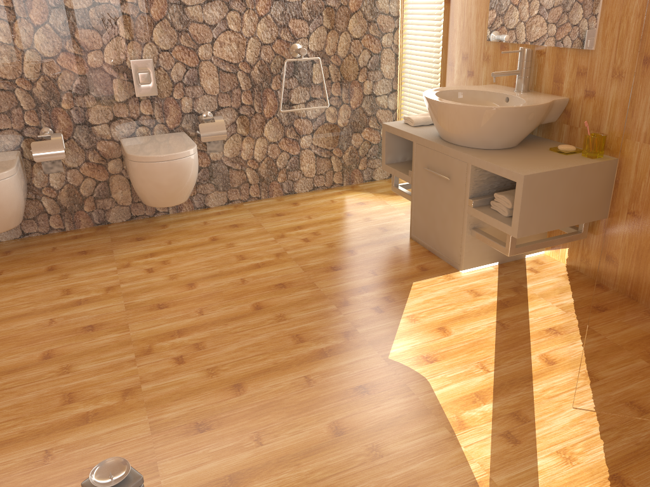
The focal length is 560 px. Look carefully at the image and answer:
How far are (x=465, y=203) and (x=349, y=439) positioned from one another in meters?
1.28

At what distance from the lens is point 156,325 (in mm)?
2320

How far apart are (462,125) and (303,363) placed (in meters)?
1.27

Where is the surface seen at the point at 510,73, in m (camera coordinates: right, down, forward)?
(0.87, -0.80, 2.64)

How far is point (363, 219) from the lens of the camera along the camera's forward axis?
335 cm

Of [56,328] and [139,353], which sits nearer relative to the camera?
[139,353]

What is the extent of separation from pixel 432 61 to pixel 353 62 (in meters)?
0.51

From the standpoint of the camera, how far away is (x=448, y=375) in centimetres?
196

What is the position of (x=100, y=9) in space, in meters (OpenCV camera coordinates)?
(-1.18, -1.23, 2.95)

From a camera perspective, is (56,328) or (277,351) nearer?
(277,351)

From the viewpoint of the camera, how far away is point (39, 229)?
127 inches

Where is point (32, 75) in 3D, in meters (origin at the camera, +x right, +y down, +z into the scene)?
(-1.53, -0.88, 2.93)

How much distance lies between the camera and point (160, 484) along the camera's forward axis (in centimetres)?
156

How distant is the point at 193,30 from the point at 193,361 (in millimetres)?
1980

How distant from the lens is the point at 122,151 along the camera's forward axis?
10.5 feet

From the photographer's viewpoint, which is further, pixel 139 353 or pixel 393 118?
pixel 393 118

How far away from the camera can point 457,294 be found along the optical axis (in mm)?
2486

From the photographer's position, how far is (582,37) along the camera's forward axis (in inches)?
94.1

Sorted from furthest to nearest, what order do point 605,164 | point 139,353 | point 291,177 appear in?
point 291,177 > point 605,164 > point 139,353

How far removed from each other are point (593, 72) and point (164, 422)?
2173mm

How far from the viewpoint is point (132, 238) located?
318cm

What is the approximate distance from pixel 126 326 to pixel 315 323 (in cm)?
78

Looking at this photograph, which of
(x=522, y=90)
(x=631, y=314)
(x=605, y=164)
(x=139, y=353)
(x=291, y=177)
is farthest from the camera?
(x=291, y=177)
